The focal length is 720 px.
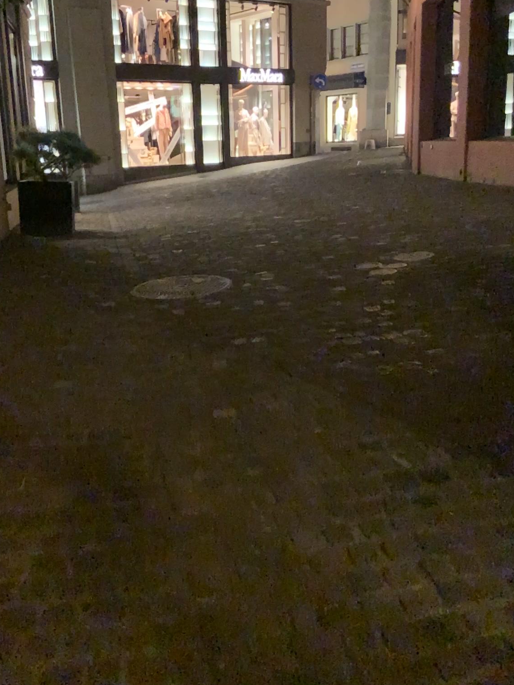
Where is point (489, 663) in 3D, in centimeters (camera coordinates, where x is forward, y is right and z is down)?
(173, 54, 74)

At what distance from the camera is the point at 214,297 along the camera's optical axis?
4.50m

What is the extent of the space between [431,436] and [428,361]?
26.2 inches

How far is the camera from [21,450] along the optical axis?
261 centimetres

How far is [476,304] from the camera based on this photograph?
13.0 ft

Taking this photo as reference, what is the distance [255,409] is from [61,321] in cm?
164

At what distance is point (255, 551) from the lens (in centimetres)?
212

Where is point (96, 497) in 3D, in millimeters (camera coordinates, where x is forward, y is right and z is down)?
(2348, -519, 499)

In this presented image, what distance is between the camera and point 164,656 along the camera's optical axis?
1746 millimetres

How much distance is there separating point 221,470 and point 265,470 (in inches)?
6.0

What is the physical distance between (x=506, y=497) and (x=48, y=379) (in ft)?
6.52

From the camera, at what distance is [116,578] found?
1.99m

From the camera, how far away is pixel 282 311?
4.14 meters

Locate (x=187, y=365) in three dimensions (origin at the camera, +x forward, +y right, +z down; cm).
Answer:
(342, -33, 11)

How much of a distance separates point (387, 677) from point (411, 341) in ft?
6.64

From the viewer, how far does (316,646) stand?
5.86 feet

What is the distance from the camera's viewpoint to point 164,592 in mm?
1954

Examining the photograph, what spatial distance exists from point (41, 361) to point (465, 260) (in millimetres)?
2877

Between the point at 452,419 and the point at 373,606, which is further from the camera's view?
the point at 452,419
